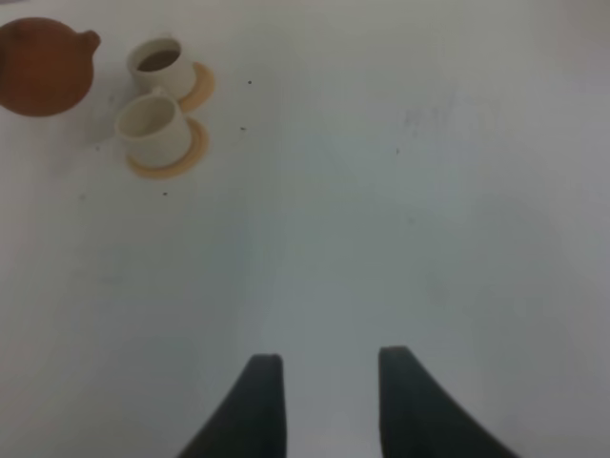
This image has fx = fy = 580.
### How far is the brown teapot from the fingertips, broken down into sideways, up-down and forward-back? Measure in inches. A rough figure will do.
Left 6 inches, up 1 inch, forward 11 inches

